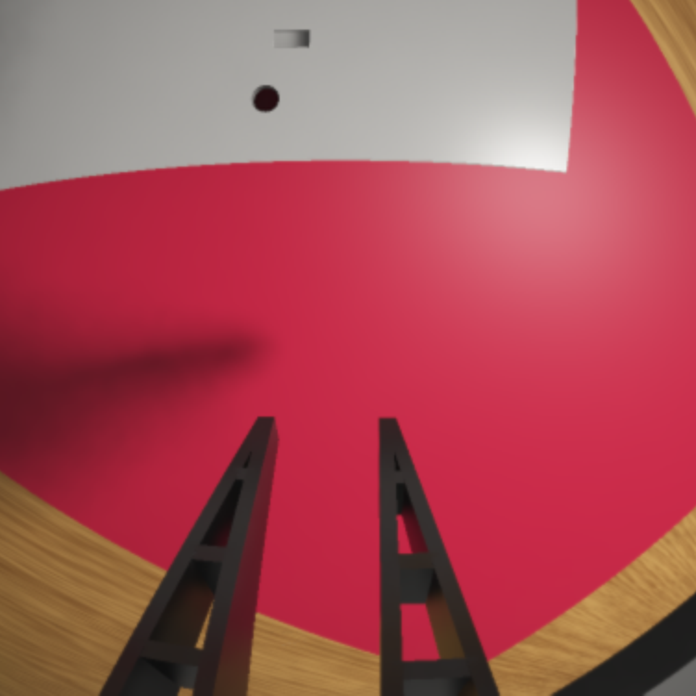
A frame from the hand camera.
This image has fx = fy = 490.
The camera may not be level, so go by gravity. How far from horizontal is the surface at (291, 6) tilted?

0°

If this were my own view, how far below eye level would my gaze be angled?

62°

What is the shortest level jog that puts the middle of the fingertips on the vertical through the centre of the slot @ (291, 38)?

8.5 cm

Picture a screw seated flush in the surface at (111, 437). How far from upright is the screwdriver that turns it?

0°

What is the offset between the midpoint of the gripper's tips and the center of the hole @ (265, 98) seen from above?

7.2 cm

